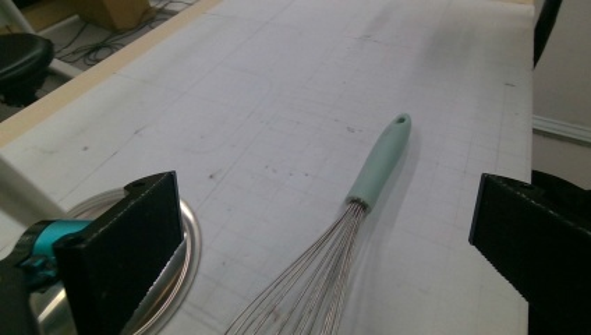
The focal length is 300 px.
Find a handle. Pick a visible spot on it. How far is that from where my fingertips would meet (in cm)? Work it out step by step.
Where the fingertips would meet: pixel (321, 187), depth: about 11.4 cm
Handle: pixel (381, 162), depth: about 25.4 cm
Ahead = object depth - fingertip depth = 25.4 - 11.4 = 14.0 cm
Right of the fingertips: about 6.2 cm
Down from the fingertips: about -1.2 cm
Straight-line distance = sqrt(ahead^2 + right^2 + down^2) = sqrt(14.0^2 + 6.2^2 + (-1.2)^2) = 15.4 cm
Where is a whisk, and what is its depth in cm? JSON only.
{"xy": [298, 304], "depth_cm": 20.6}
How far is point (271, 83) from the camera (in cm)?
37.7
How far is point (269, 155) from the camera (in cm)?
29.8
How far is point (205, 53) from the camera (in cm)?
43.5
